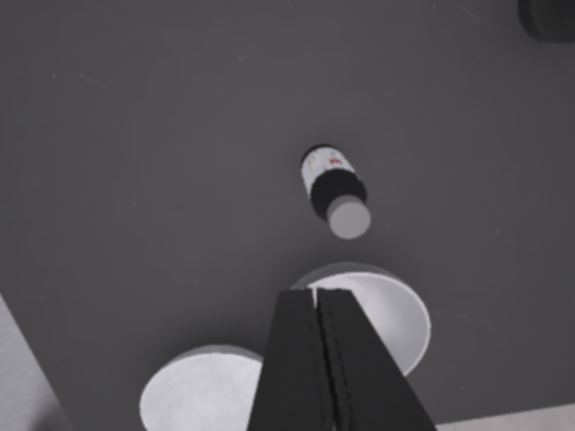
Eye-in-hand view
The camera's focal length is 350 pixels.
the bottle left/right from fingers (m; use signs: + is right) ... 0.039
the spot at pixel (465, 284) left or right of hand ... right
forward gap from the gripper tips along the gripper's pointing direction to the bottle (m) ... 0.176
